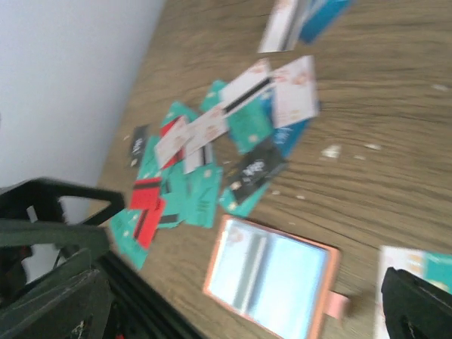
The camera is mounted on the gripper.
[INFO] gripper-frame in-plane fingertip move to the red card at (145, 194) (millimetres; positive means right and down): (-171, 166)
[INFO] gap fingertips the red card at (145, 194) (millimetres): 448
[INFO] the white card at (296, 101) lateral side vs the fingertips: right
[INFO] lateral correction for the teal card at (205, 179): left
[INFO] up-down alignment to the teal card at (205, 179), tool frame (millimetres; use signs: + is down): 107
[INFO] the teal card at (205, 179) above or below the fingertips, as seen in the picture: above
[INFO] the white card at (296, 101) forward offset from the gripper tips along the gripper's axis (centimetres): 29.5
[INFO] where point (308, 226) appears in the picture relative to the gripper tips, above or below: above
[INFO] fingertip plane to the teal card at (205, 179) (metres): 0.315
